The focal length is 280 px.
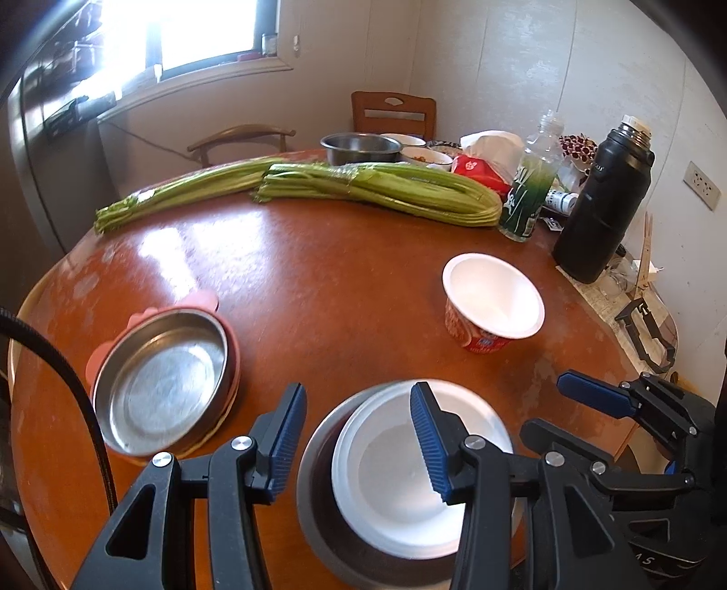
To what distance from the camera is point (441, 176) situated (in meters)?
0.377

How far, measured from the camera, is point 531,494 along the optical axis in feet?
0.202

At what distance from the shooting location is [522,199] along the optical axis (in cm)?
35.0

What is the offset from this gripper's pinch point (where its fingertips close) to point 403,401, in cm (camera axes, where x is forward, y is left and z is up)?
(3.2, -2.6, -1.7)

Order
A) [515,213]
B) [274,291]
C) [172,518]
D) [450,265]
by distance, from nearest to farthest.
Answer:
[172,518], [450,265], [274,291], [515,213]

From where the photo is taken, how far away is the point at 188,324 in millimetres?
213

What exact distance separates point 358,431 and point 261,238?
293 mm

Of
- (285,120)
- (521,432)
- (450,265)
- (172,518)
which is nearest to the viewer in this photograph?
(172,518)

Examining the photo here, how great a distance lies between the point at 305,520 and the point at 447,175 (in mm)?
446

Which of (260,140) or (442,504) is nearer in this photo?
(442,504)

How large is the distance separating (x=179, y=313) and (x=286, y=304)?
0.357ft

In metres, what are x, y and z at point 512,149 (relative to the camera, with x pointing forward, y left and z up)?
(0.381, -0.274, 0.302)

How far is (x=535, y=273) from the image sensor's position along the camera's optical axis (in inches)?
13.91

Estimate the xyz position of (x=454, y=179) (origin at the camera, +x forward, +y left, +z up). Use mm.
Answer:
(374, -143, 210)

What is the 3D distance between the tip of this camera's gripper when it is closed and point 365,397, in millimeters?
49

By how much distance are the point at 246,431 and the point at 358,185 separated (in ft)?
1.182

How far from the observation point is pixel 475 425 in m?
0.155

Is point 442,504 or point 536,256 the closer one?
point 442,504

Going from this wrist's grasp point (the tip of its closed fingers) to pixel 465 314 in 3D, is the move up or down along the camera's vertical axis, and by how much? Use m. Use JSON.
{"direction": "up", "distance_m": 0.037}

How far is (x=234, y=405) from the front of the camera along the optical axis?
0.203m

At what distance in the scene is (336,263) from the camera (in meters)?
0.323

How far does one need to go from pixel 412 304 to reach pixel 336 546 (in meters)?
0.234

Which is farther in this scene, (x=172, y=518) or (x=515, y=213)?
(x=515, y=213)

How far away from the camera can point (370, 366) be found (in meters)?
0.239

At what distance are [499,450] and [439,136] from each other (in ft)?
4.553

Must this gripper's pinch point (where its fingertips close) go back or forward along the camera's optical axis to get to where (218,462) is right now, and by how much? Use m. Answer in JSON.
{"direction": "back", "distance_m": 0.066}

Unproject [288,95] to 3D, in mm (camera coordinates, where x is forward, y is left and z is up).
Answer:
(928, 326, 997)
